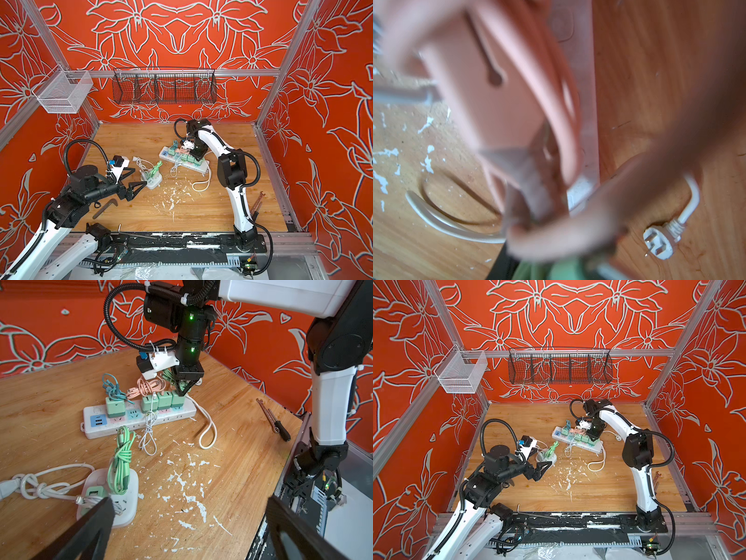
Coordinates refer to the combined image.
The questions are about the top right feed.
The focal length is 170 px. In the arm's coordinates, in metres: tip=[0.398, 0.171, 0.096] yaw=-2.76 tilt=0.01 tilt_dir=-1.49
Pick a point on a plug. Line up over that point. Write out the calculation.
Plug: at (659, 242)
Where the gripper would land: (543, 147)
Error right in the image ≈ 0.134 m
Error up in the image ≈ -0.111 m
Image right, in the arm's axes = (cos(yaw), sin(yaw)) = (cos(-2.76), sin(-2.76)) = (-0.928, -0.372)
Image up, in the arm's axes = (-sin(yaw), cos(yaw)) = (0.372, -0.928)
Move = error right × image right + error up × image up = 0.134 × (-0.928, -0.372) + (-0.111) × (0.372, -0.928) = (-0.166, 0.053) m
New position = tip + move = (0.398, 0.171) + (-0.166, 0.053) = (0.232, 0.224) m
Length of the move = √((-0.166)² + 0.053²) = 0.174 m
Already lined up (within 0.02 m)? 0.174 ≥ 0.02, so no
